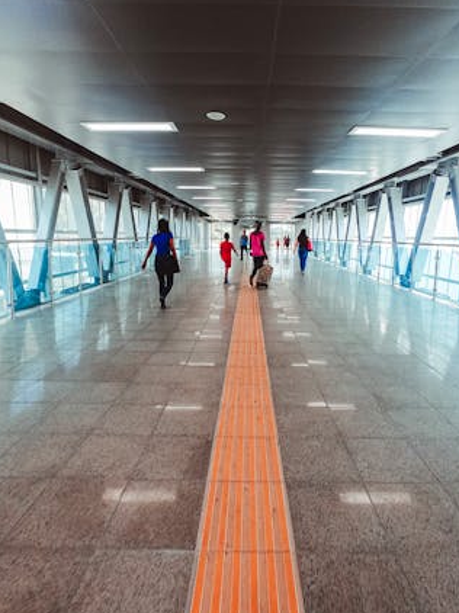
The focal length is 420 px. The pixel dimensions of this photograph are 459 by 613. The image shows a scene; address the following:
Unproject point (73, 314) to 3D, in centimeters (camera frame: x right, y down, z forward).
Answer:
(-283, 11, 794)

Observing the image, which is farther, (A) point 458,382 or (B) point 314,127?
(B) point 314,127

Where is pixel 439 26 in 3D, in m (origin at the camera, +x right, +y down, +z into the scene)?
(1.92, -2.57, 3.56)

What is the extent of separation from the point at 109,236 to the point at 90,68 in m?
13.0

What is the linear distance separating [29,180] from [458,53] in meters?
14.0

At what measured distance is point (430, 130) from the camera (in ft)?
23.6

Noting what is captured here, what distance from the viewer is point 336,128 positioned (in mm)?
7167

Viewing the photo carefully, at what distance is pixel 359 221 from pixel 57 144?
50.7 ft

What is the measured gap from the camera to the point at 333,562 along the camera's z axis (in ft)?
6.34

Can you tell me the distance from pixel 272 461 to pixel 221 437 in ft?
1.55

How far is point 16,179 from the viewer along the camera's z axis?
13.8 meters

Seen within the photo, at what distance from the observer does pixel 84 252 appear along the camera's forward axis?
10623 millimetres

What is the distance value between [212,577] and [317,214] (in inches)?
1356

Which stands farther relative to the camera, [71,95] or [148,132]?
[148,132]

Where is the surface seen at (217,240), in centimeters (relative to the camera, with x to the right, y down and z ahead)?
(-181, -1124, 6933)

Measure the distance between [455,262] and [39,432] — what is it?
8.52 meters

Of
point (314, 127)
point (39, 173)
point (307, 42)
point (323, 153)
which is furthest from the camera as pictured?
point (39, 173)

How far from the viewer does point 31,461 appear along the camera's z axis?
2.89 metres

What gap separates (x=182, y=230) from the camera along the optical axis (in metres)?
34.4

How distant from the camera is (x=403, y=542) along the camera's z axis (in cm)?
206

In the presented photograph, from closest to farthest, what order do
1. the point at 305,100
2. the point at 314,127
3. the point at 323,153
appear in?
the point at 305,100 < the point at 314,127 < the point at 323,153

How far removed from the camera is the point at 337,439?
3.10m
